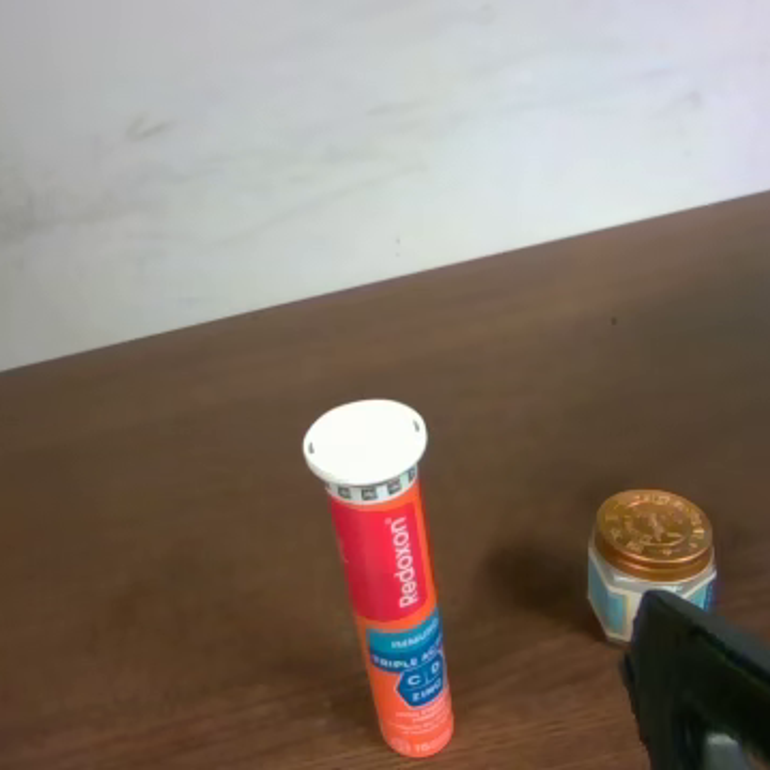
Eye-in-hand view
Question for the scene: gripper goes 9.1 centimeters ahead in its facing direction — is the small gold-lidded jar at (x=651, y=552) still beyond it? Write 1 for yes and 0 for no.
1
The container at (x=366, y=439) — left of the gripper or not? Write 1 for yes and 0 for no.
0
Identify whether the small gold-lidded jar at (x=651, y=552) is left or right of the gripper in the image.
right
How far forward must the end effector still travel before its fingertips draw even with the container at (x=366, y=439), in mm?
~87 millimeters
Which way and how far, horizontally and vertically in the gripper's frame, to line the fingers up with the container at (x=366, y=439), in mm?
right 18 millimeters, down 20 millimeters
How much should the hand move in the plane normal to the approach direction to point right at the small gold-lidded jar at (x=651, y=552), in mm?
right 122 millimeters, down 85 millimeters
